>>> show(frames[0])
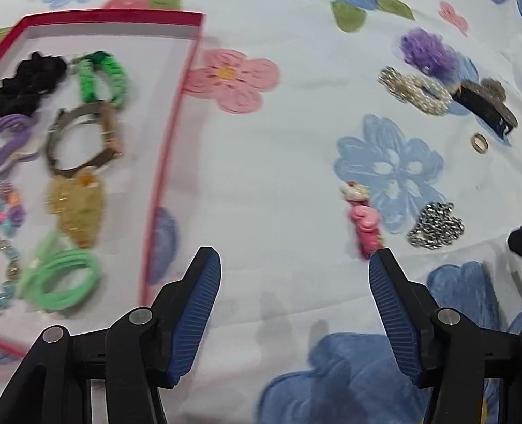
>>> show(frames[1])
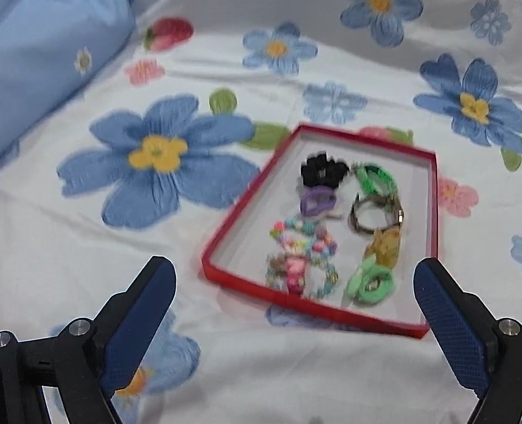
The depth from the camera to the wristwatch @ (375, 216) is 35.8 centimeters.
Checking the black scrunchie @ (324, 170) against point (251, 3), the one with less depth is the black scrunchie @ (324, 170).
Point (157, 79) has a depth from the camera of 53.9 centimeters.
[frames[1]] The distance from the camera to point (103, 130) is 44.3 centimeters.
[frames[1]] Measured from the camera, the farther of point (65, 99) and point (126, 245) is point (65, 99).
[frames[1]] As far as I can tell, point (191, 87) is 53.0 centimeters from the camera.
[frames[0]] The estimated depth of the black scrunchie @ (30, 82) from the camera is 19.8 centimeters.
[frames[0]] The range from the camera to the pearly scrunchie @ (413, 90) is 28.7 centimeters.
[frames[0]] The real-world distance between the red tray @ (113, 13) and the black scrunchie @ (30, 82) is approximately 10.4 centimeters.
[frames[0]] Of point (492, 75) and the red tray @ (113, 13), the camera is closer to the red tray @ (113, 13).
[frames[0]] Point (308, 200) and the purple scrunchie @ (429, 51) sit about 26.6 centimeters from each other.
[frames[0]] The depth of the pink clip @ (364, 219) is 20.9 centimeters.
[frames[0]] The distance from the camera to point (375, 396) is 14.3 centimeters.
